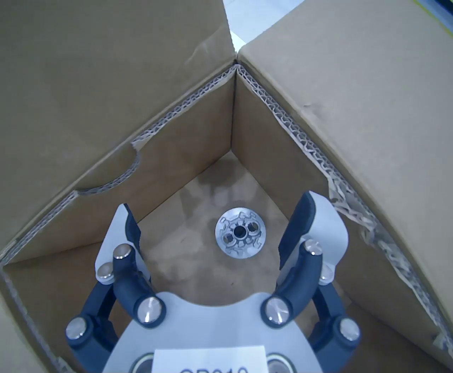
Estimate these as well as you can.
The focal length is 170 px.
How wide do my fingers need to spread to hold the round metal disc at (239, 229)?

around 6cm

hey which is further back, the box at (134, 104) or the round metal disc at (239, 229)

the round metal disc

